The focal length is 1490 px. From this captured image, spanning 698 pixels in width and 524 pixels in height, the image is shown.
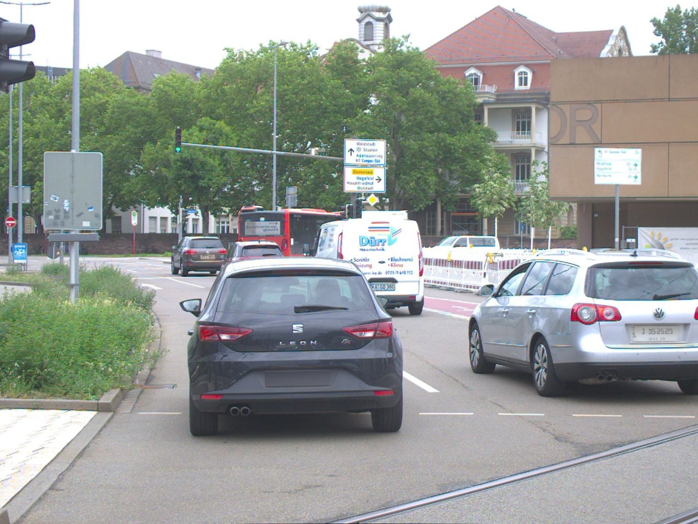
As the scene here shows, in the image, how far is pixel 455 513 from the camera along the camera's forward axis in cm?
874

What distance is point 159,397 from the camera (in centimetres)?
1625

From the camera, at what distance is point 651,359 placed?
14043 mm

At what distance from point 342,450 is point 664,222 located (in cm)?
4264

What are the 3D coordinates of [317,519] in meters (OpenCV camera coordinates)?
(-0.18, 1.47, 8.58)

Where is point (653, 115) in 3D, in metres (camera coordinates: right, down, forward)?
(10.05, -4.78, 49.29)

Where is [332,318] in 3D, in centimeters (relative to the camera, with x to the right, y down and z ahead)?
(-13, 42, 1125)

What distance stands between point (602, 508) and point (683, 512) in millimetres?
475

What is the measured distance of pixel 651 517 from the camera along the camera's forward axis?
862 cm

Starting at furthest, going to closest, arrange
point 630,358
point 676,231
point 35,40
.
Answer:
point 676,231 → point 630,358 → point 35,40

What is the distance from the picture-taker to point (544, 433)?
12.7 metres

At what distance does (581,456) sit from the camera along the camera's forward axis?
11.2 metres

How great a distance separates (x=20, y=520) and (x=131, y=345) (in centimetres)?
778

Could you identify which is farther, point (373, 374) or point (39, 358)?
point (39, 358)

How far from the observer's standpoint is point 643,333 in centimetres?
1406

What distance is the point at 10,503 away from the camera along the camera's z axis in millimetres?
9105

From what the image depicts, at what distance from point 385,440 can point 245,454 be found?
1404 mm

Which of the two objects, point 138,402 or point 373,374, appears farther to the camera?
point 138,402

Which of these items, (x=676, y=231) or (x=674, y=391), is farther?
(x=676, y=231)

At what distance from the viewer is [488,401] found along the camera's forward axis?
15.3 meters

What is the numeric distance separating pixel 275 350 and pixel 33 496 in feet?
7.59

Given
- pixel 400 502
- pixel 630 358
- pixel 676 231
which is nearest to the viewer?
pixel 400 502

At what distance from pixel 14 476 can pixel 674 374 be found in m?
6.52
